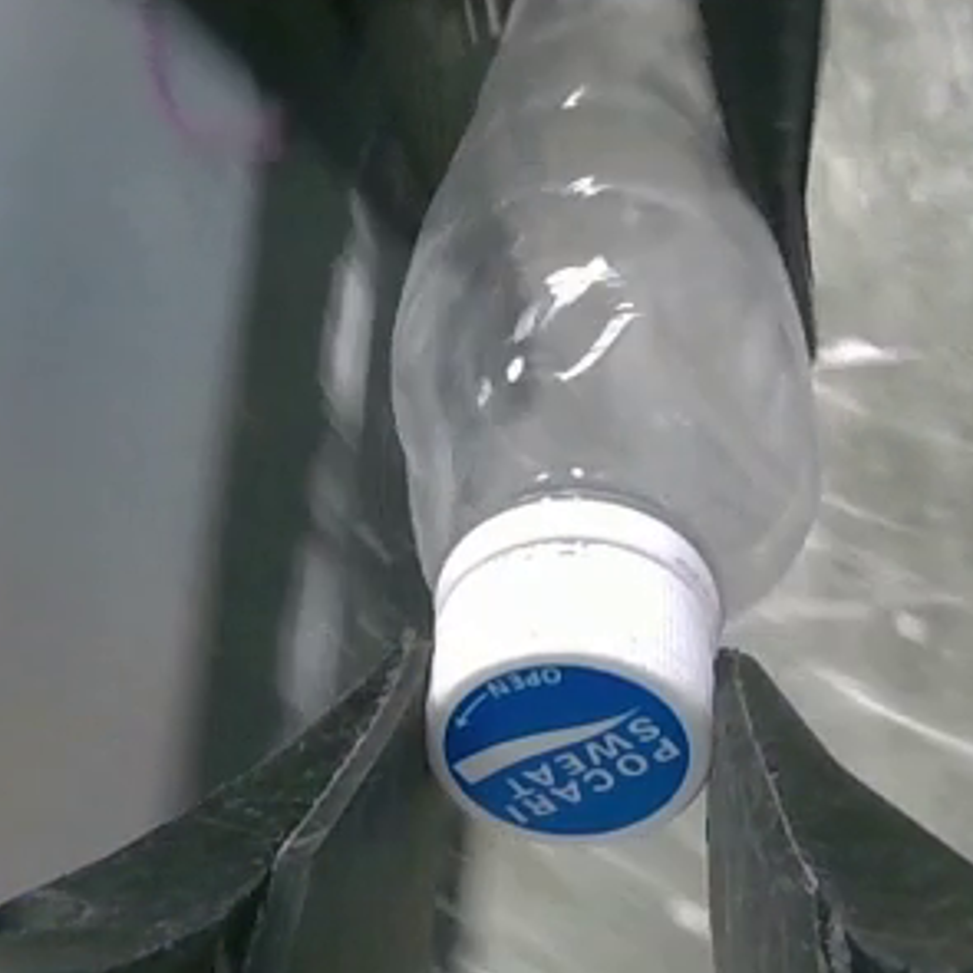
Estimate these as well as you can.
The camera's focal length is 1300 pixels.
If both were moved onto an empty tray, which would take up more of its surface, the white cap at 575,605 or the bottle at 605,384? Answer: The bottle.
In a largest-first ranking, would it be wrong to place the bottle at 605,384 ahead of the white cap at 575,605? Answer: No.
